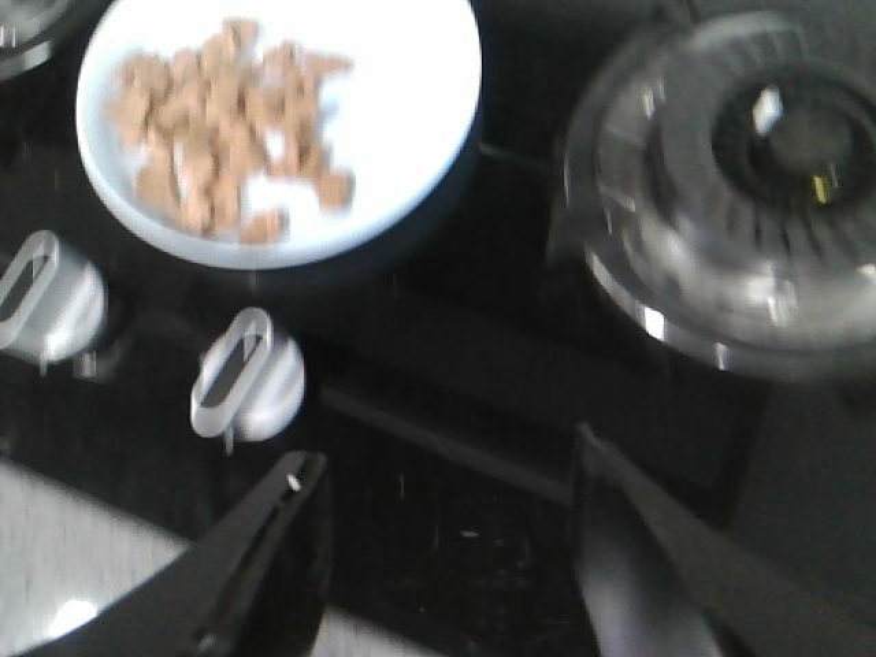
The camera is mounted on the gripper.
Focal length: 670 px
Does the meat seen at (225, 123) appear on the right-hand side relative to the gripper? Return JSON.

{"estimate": false}

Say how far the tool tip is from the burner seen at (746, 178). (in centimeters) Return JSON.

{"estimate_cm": 21.1}

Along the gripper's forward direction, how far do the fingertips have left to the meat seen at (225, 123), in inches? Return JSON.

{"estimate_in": 8.9}

